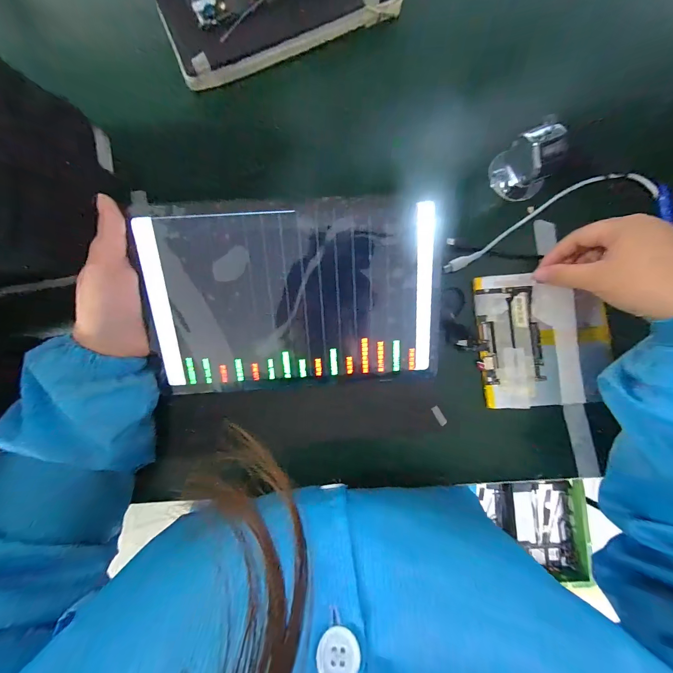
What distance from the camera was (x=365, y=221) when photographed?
220mm

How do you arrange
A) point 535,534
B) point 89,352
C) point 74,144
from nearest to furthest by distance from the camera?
point 89,352 < point 74,144 < point 535,534

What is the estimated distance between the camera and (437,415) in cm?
25.6

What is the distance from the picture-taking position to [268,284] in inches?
8.93

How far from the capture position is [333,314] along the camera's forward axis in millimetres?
238

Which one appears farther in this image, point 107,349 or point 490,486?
point 490,486

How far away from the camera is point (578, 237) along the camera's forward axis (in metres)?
0.249

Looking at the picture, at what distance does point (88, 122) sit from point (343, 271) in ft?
0.951

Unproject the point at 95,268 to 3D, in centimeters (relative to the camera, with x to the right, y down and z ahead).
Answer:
(-16.5, -4.7, 19.7)

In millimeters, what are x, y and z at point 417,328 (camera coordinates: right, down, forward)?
(69, -7, 243)

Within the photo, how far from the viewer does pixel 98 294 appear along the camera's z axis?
0.202 m

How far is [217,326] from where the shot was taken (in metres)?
0.238

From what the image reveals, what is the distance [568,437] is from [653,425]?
0.245 ft

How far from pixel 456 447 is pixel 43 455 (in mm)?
322

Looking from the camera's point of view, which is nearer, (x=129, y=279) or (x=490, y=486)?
(x=129, y=279)

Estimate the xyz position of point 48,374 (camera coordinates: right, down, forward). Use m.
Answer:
(-0.201, 0.027, 0.201)

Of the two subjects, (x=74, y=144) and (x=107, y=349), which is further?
(x=74, y=144)

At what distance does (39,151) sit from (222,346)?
0.211 metres

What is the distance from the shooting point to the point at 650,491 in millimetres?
219

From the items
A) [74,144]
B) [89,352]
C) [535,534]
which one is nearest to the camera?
[89,352]

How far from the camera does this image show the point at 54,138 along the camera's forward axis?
9.58 inches

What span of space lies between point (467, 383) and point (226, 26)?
0.431 metres

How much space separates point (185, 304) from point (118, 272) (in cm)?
4.7
